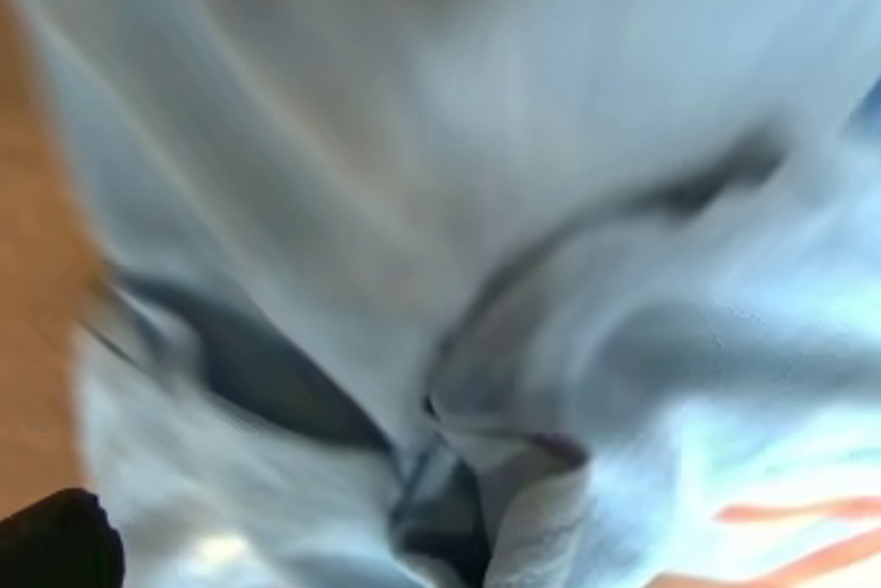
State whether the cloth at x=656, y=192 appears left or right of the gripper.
Right.
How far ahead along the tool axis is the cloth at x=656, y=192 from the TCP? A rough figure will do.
8 centimeters.
